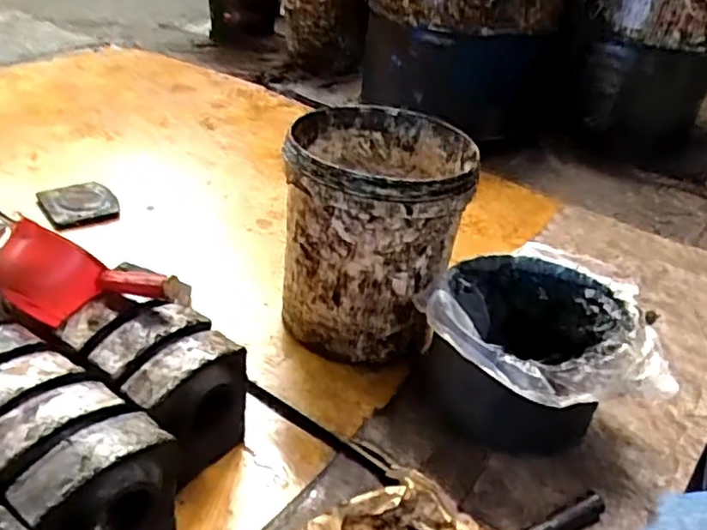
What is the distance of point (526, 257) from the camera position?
1.02 metres

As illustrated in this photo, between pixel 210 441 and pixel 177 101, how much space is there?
1.11 m

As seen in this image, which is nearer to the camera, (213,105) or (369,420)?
(369,420)

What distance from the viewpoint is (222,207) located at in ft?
4.47

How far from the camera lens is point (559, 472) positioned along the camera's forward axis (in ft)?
2.96

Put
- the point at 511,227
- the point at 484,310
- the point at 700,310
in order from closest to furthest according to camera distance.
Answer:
the point at 484,310 → the point at 700,310 → the point at 511,227

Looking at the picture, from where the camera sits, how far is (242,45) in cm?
198.5

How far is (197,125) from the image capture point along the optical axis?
1.61 metres

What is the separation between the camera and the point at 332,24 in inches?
69.40

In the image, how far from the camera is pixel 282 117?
1.63 metres

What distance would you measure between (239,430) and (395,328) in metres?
0.28

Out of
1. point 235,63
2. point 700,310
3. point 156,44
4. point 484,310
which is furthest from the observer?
point 156,44

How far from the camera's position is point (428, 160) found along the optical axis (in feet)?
3.50

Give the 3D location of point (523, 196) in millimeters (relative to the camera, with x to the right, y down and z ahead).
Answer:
(358, -143, 1399)

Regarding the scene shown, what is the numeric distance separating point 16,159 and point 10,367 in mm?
830

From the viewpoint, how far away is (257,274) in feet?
3.91

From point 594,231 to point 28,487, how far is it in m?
1.09

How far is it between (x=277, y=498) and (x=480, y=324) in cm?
40.4

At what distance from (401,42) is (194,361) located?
94.3 cm

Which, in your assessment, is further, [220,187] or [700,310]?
[220,187]

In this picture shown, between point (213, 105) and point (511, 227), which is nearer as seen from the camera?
point (511, 227)

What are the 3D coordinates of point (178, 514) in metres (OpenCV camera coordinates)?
(-0.213, 0.304, 0.808)

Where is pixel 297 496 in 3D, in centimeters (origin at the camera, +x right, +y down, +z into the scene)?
(-7.3, 30.0, 86.1)
